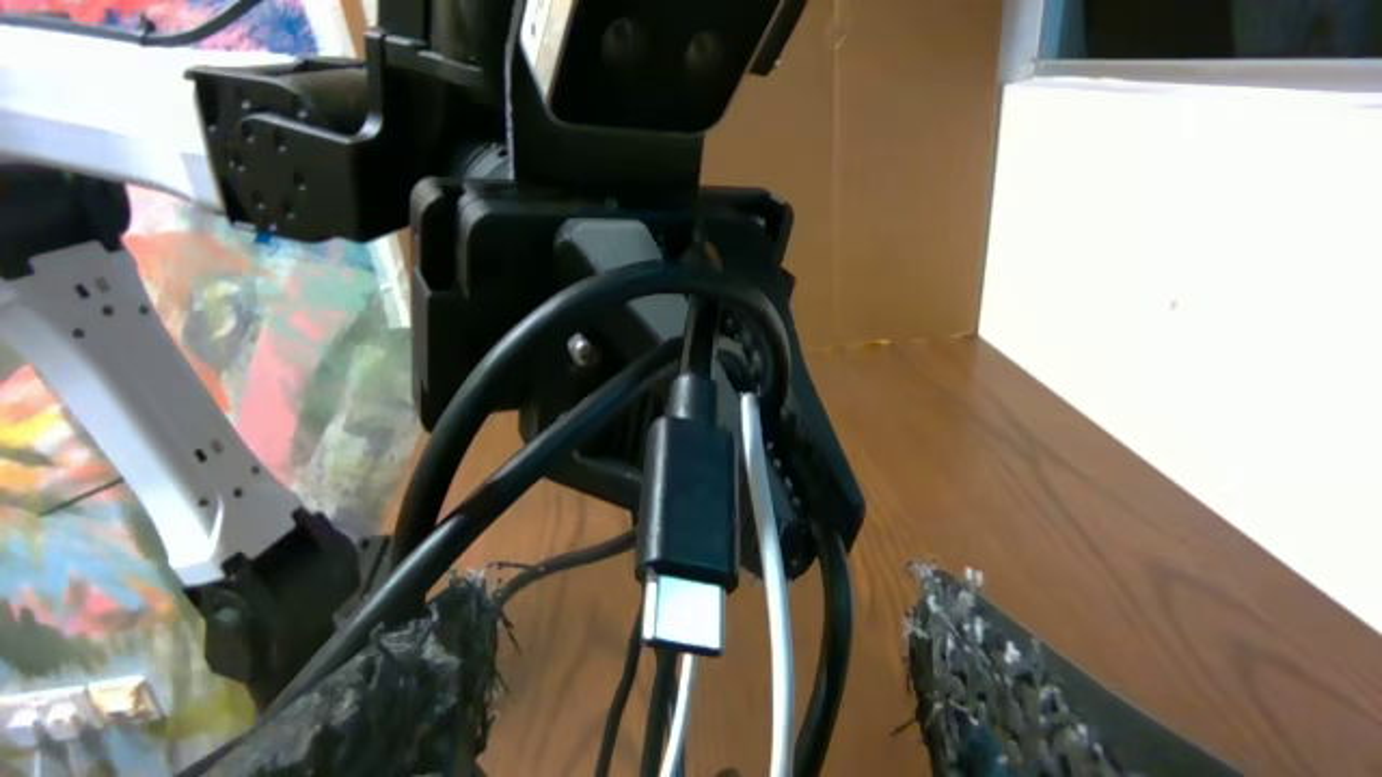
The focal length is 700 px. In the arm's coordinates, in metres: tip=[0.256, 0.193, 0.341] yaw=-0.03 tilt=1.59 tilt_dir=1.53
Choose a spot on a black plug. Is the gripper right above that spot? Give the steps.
Black plug: pixel (687, 508)
Going straight down, the gripper lands at: (683, 645)
Offset right in the picture ≈ 0.001 m
Offset up in the picture ≈ 0.017 m
Picture right, in the arm's axes = (cos(yaw), sin(yaw)) = (cos(-0.03), sin(-0.03)) = (1.000, -0.030)
Picture up, in the arm's axes = (-sin(yaw), cos(yaw)) = (0.030, 1.000)
Move = offset right · picture right + offset up · picture up = 0.001 · (1.000, -0.030) + 0.017 · (0.030, 1.000) = (0.002, 0.017) m
Target = tip + move = (0.256, 0.193) + (0.002, 0.017) = (0.258, 0.210) m
Distance to move = √(0.002² + 0.017²) = 0.017 m
Lined up (within 0.02 m)? 0.017 < 0.02, so yes
